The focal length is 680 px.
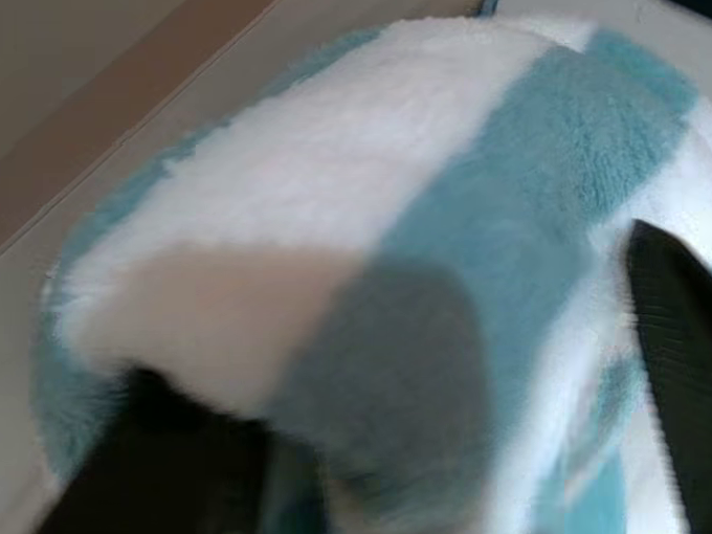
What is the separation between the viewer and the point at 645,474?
0.23 meters

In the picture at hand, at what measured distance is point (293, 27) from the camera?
0.572ft

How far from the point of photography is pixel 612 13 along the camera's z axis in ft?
0.70

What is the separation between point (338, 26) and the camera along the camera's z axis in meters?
0.18
